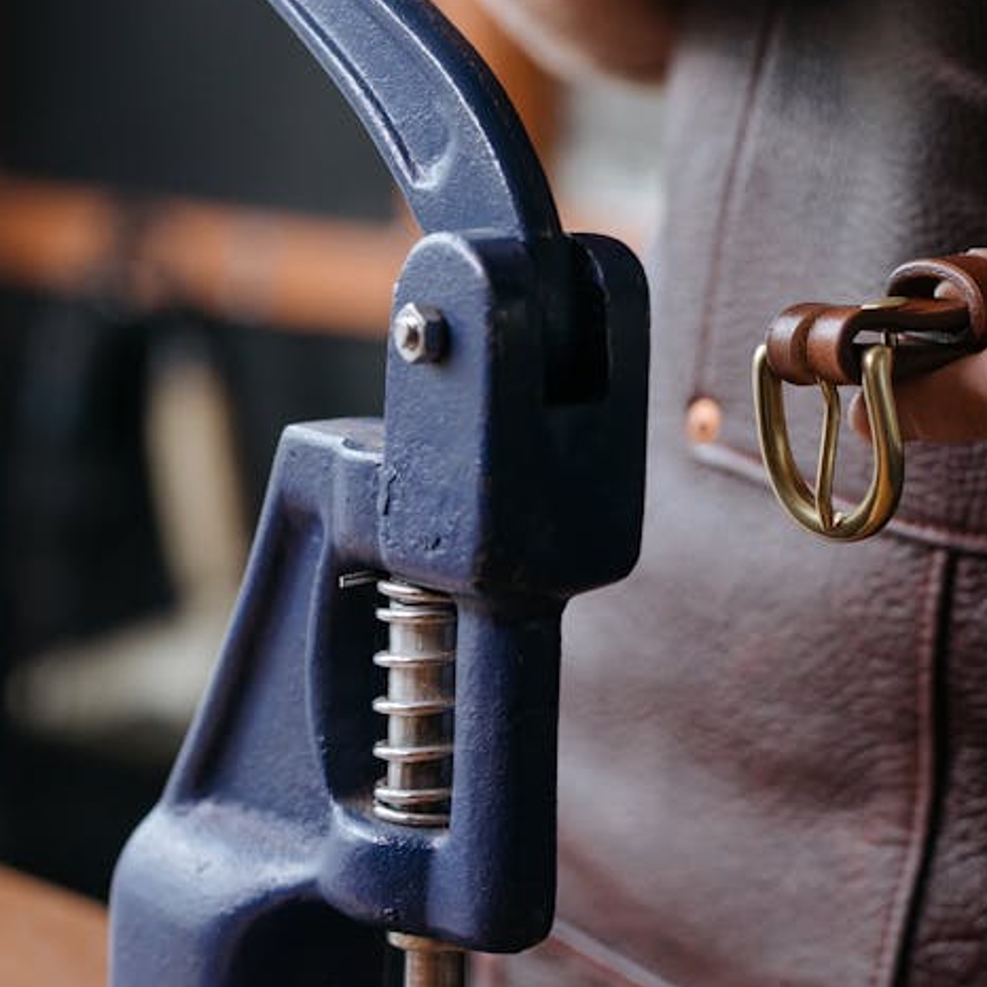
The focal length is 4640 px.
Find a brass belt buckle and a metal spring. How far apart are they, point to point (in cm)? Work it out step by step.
Brass belt buckle: pixel (869, 369), depth ≈ 96.7 cm
Metal spring: pixel (416, 706), depth ≈ 97.6 cm
Difference across the image ≈ 11.8 cm
Depth difference = 97.6 - 96.7 = 0.9 cm
Straight-line distance = √(difference across the image² + depth difference²) = √(11.8² + 0.9²) = 11.8 cm
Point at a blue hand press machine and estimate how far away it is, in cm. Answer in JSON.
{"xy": [344, 700], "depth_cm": 102.0}
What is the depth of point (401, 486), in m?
0.965
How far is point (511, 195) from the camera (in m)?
0.965
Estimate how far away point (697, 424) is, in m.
1.206
